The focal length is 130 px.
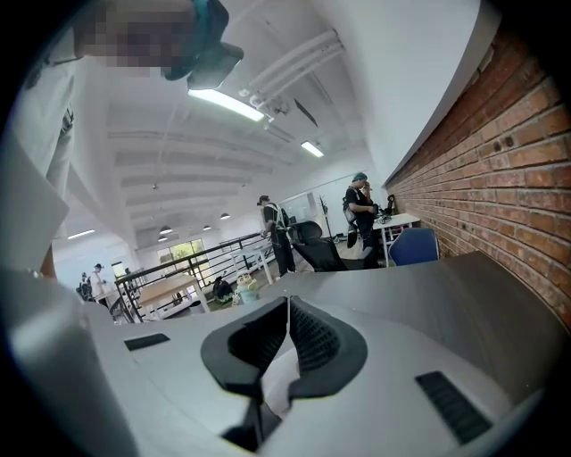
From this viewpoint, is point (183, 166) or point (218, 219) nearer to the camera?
point (183, 166)

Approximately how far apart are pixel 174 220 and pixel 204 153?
363.6cm

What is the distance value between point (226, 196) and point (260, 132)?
3.643 metres

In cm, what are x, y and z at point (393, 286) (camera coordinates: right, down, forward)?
(46.0, 23.9, 46.4)

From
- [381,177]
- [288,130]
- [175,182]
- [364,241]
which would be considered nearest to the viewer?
[364,241]

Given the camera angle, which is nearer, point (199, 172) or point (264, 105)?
point (264, 105)

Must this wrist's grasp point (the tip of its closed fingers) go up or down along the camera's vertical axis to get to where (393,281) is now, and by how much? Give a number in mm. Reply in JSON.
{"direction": "down", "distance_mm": 178}

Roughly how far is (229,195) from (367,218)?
18.499ft

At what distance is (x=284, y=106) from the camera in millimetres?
1767

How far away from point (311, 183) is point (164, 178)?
17.457 feet

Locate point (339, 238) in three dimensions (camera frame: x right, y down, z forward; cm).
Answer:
(209.9, 33.4, 513.8)

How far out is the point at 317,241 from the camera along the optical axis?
102.6cm

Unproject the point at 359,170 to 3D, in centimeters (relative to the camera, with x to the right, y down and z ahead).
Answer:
(258.2, -212.3, 417.5)

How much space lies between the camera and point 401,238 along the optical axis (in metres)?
0.960

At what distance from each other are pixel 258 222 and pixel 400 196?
4.788m

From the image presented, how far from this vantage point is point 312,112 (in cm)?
239.4

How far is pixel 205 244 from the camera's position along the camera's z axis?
543.5 centimetres

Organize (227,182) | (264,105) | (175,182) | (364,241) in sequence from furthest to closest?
1. (227,182)
2. (175,182)
3. (364,241)
4. (264,105)

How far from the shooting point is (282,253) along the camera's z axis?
2784mm

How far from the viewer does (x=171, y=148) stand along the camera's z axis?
241.1 cm

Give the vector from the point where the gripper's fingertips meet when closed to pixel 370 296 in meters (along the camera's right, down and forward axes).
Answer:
(0.349, 0.217, 0.358)

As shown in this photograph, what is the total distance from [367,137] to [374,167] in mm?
1381

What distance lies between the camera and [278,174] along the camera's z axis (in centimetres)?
581.4

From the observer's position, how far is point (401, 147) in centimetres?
93.5

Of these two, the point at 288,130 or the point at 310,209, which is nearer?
the point at 288,130

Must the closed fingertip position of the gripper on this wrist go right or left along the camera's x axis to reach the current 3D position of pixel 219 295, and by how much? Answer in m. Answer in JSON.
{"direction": "left", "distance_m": 1.263}

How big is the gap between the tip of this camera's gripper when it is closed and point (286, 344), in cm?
40.5
